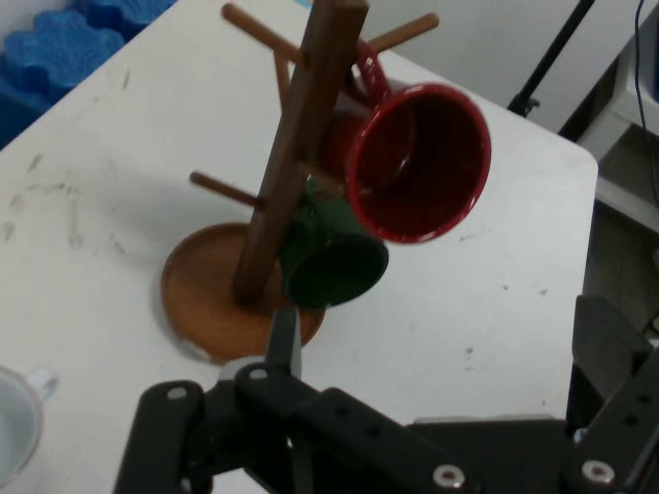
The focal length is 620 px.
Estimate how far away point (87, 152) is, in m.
0.597
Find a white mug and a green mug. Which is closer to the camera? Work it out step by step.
White mug: at (24, 395), depth ≈ 38.4 cm
Green mug: at (333, 261), depth ≈ 52.7 cm
Compare the depths: 38.4 < 52.7
Answer: white mug
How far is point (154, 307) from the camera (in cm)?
52.5
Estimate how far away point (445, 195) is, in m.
0.423
